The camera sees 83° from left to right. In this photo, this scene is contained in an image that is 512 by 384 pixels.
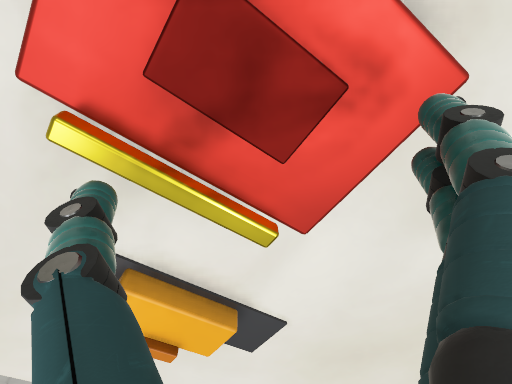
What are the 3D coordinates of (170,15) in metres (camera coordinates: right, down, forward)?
(-0.038, -0.079, 0.130)

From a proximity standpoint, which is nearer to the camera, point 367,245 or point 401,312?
point 367,245

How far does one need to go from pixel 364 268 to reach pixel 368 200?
0.312 feet

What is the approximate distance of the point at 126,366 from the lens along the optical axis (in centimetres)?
5.6

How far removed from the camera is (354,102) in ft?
0.53

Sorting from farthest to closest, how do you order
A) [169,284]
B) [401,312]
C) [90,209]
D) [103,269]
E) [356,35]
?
[401,312] > [169,284] > [356,35] > [90,209] > [103,269]

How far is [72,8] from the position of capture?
133 mm

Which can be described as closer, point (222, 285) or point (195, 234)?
point (195, 234)

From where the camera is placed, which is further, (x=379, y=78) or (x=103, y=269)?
(x=379, y=78)

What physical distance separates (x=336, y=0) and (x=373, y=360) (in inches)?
19.02

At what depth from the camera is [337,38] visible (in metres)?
0.14

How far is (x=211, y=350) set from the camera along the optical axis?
1.143ft

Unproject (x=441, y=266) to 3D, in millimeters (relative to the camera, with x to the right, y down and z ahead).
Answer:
(52, 21, 81)

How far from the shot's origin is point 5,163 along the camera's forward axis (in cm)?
24.1

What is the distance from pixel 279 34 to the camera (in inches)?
5.31

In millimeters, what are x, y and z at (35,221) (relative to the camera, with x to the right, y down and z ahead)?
(-208, 28, 275)

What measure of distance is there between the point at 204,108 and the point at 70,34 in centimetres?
7.0

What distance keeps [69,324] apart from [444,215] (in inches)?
4.25

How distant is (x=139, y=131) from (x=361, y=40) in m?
0.13

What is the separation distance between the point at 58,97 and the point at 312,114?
5.35 inches

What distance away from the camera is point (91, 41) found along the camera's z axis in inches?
5.56

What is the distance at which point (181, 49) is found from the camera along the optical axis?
0.450 ft

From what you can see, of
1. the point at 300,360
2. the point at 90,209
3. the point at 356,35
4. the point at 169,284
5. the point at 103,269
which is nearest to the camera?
the point at 103,269
